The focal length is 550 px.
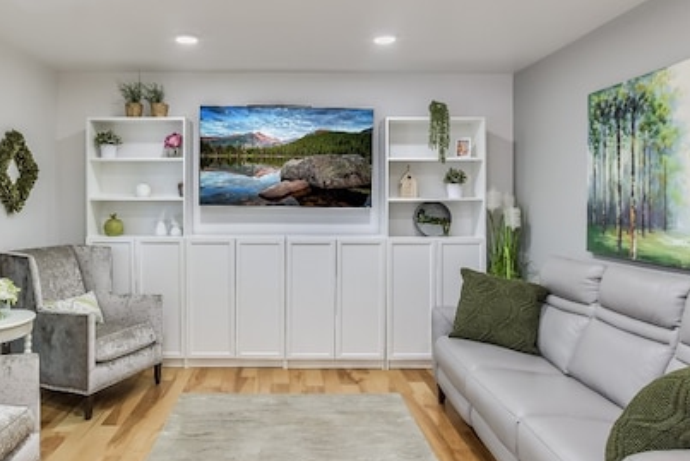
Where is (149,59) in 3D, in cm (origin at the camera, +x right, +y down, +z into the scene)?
(-151, -132, 400)

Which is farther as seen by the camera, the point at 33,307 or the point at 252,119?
the point at 252,119

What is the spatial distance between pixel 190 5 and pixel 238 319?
2.45 metres

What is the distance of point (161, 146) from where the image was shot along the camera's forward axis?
14.8ft

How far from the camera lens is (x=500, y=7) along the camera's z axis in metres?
3.04

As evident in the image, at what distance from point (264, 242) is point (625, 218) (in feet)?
8.03

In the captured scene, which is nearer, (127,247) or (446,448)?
(446,448)

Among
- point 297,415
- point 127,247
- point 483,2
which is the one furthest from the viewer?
point 127,247

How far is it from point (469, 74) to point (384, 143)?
3.28 ft

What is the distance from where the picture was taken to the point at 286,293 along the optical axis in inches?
172

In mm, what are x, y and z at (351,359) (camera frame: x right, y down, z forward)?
(34, 1011, 4487)

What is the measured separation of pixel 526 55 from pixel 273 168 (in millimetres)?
2128

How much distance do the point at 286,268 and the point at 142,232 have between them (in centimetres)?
131

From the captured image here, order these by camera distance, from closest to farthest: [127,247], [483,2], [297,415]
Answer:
[483,2]
[297,415]
[127,247]

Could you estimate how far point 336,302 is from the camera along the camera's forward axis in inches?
174

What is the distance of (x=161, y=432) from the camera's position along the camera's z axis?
10.5 ft

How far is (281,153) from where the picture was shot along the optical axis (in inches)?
177

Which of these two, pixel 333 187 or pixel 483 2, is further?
pixel 333 187

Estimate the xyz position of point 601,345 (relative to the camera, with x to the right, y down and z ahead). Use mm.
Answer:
(1234, 548, 2875)

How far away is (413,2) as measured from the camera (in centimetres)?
289

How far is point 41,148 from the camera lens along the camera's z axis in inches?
162

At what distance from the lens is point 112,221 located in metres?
4.30

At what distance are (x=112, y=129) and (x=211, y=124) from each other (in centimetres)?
88
